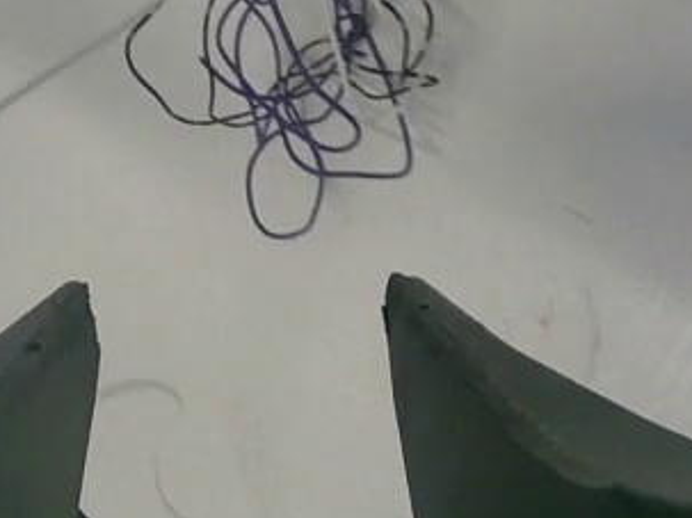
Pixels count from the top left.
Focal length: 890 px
depth from camera for the surface at <199, 418>
Options: 39 centimetres | 67 centimetres | 23 centimetres
Answer: 39 centimetres
What's the distance from my viewpoint to the surface at <318, 514>?
Options: 36 centimetres | 18 centimetres
Answer: 36 centimetres
distance camera the surface at <391, 256>
Options: 10 centimetres | 18 centimetres | 31 centimetres | 6 centimetres
Answer: 31 centimetres
If you measured straight from the surface at <391, 256> to the surface at <62, 76> with a ruler, what would you get?
Options: 11 centimetres | 18 centimetres
Answer: 18 centimetres
Depth-wise, the surface at <638, 119> or the surface at <266, 466>: which comes first?
Options: the surface at <266, 466> | the surface at <638, 119>
Answer: the surface at <638, 119>
What depth does the camera see the surface at <99, 439> at?
Options: 78 centimetres | 44 centimetres
Answer: 44 centimetres
Now find how far the surface at <318, 514> is from the surface at <99, 439>.
Options: 29 centimetres | 13 centimetres | 65 centimetres | 142 centimetres
Answer: 13 centimetres
